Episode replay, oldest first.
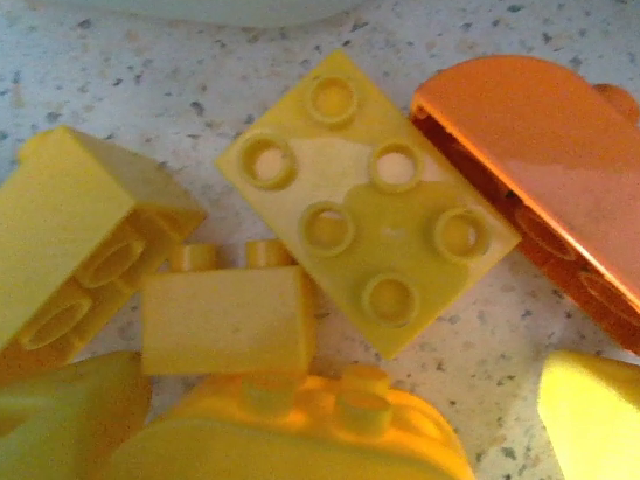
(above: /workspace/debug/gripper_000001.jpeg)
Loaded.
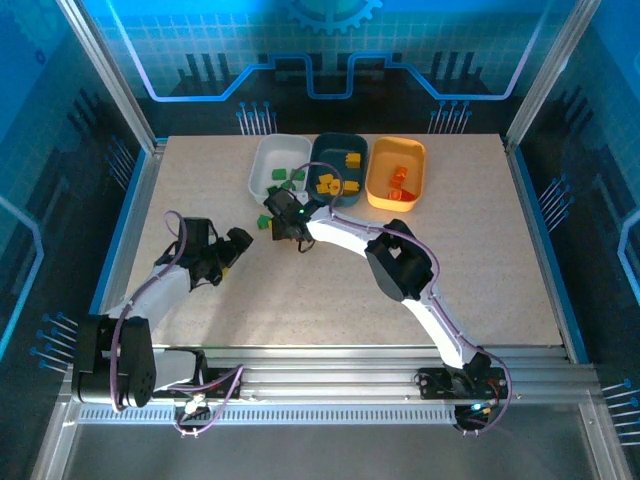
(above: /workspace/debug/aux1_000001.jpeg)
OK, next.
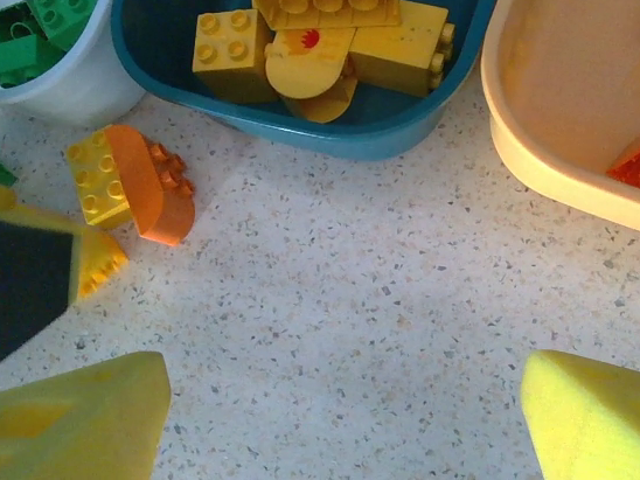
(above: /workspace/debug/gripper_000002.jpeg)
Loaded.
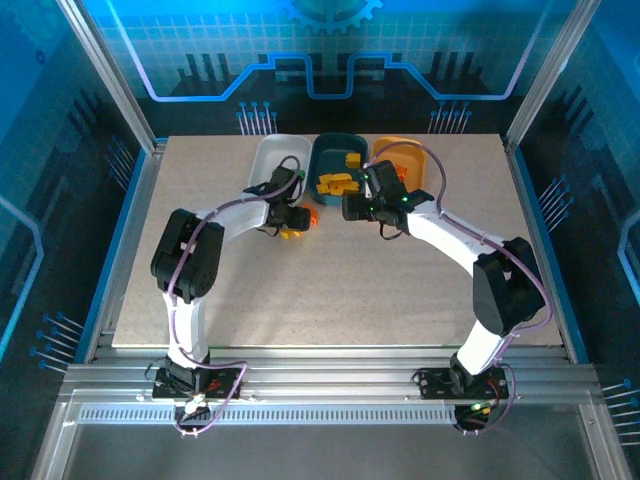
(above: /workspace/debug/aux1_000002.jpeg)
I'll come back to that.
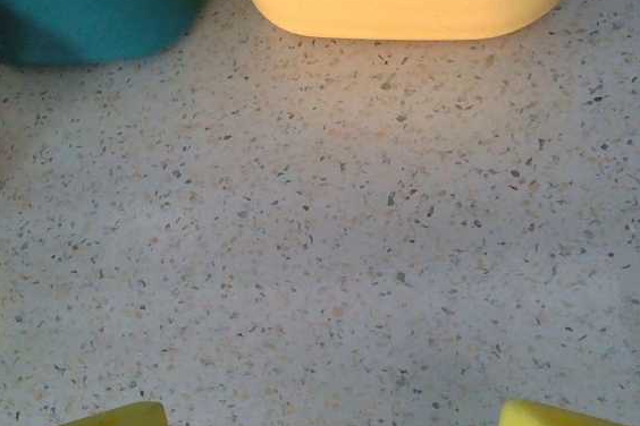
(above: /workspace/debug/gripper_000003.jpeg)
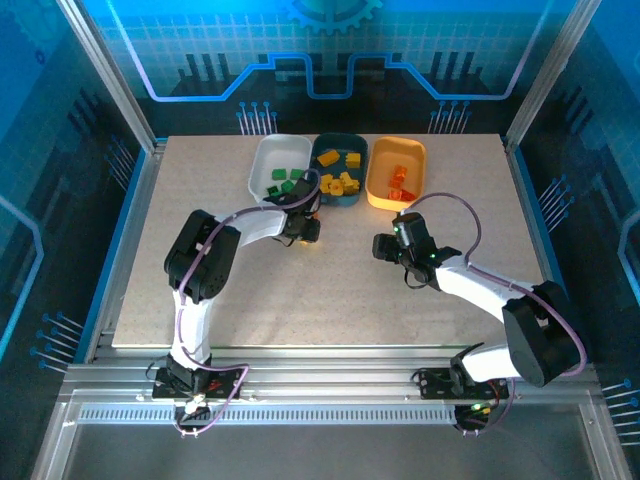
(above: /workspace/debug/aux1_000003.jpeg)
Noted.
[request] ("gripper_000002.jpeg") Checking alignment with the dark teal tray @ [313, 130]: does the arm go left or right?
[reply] left
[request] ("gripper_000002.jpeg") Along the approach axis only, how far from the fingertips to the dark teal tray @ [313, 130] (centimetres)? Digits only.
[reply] 9.9
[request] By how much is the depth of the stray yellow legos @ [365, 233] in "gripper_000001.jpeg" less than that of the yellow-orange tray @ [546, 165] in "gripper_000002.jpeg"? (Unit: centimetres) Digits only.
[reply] 7.6
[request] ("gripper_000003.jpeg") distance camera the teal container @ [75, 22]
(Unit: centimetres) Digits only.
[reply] 18.5
